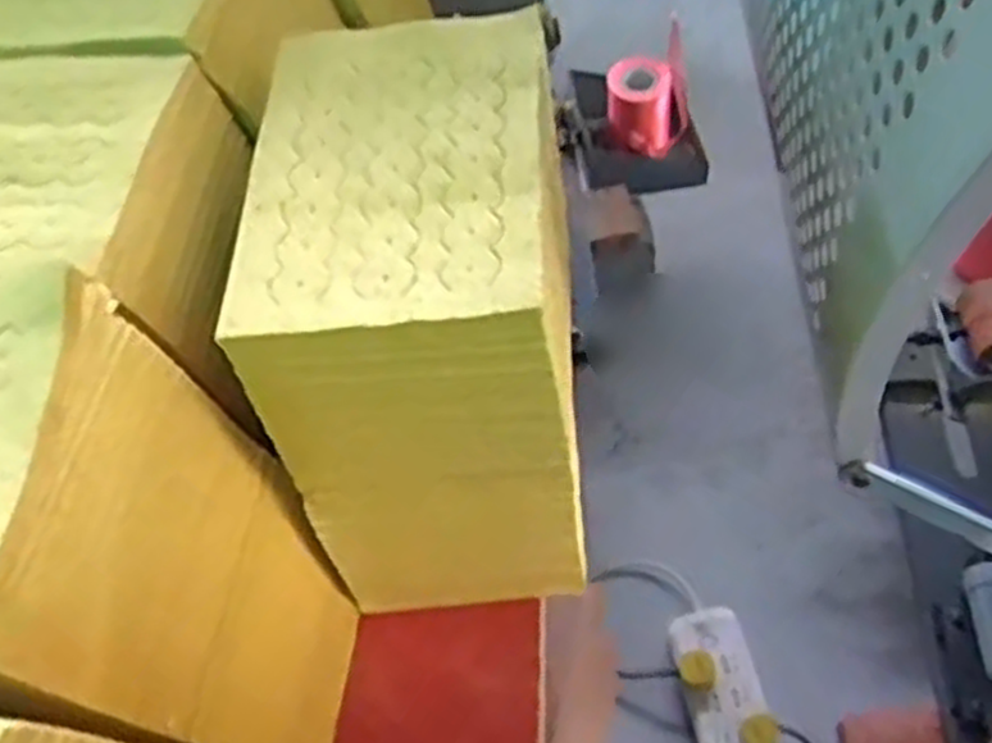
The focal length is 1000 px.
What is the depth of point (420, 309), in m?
0.41
